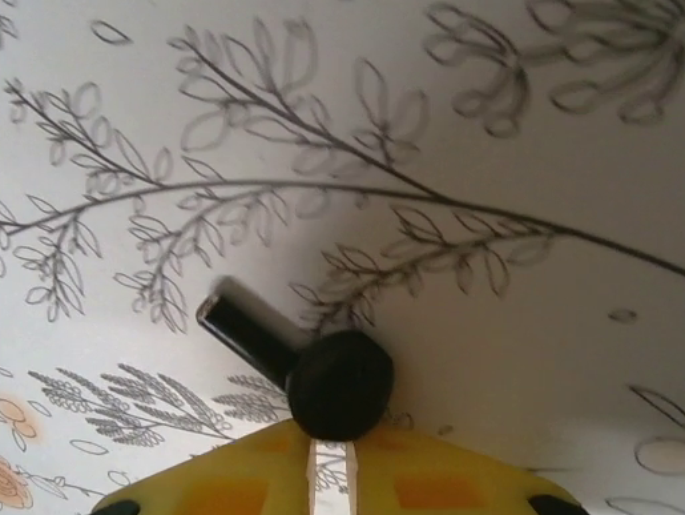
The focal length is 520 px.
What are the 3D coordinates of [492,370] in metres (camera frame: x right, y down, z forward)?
(0.022, 0.017, 0.078)

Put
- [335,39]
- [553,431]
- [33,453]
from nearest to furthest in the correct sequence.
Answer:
1. [335,39]
2. [553,431]
3. [33,453]

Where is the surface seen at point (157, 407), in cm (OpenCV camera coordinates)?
(-3.9, 3.1, 10.7)

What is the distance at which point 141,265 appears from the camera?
8.8 cm

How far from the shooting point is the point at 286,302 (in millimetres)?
82

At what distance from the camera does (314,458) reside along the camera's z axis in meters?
0.092

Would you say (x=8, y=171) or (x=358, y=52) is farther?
(x=8, y=171)

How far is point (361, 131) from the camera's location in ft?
0.211

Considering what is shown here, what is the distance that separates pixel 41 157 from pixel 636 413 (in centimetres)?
9.8

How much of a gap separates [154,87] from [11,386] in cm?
9.2

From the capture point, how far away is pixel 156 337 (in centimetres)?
9.6

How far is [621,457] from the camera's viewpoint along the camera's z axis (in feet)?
0.259

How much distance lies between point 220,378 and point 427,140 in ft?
0.197

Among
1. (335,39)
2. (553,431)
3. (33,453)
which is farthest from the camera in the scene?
(33,453)

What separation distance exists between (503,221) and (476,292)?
0.44 inches

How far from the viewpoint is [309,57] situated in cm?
6.1

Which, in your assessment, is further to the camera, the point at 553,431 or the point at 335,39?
the point at 553,431

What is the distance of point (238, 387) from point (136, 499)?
1.30 inches

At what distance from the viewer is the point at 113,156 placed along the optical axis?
0.077 m

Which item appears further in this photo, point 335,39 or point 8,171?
point 8,171

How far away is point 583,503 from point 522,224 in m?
0.052

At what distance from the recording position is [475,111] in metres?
0.059

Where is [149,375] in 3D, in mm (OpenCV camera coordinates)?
(-38, 24, 103)
